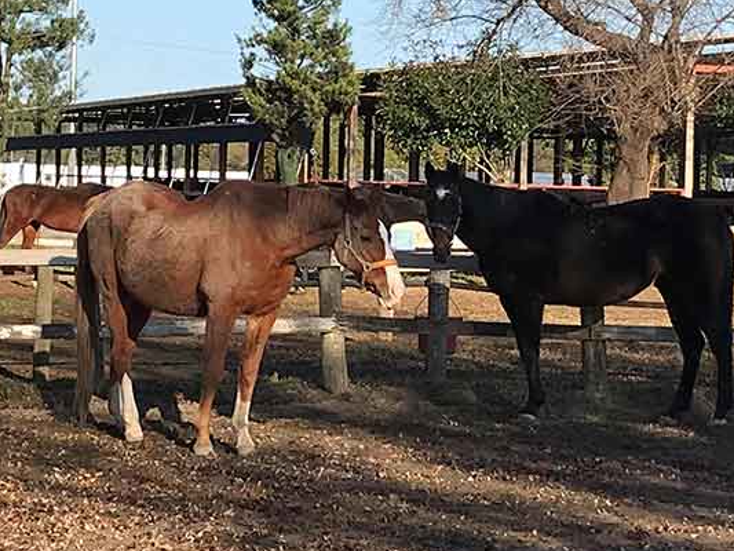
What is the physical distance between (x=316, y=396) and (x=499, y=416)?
52.5 inches

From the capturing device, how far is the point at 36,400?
823 centimetres

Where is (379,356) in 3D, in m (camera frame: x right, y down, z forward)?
(0.11, 0.70, 10.76)

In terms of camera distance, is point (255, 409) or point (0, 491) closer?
point (0, 491)

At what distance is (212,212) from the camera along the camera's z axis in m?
6.93

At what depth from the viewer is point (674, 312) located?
841 cm

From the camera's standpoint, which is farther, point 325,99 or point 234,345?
point 325,99

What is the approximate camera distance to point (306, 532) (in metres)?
5.31

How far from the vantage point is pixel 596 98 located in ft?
53.6

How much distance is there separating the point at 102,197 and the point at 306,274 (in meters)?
9.61

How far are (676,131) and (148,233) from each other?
14975mm

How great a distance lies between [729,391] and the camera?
8.13 metres

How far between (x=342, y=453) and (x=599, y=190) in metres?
16.7

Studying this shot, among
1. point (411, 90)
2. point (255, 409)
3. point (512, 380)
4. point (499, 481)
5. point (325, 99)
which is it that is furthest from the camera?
point (325, 99)

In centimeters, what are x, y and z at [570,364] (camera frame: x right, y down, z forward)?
(173, 75, 1066)

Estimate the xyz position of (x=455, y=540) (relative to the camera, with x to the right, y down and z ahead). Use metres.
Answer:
(0.37, 1.12, 5.28)

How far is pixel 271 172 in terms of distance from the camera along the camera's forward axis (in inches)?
1355

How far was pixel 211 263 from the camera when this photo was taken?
6.78m

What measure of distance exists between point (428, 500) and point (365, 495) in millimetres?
308

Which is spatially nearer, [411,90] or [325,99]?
[411,90]

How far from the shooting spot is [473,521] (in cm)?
561

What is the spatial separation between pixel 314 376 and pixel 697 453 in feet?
10.3

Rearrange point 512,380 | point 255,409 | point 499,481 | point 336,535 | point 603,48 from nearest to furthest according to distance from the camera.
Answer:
1. point 336,535
2. point 499,481
3. point 255,409
4. point 512,380
5. point 603,48
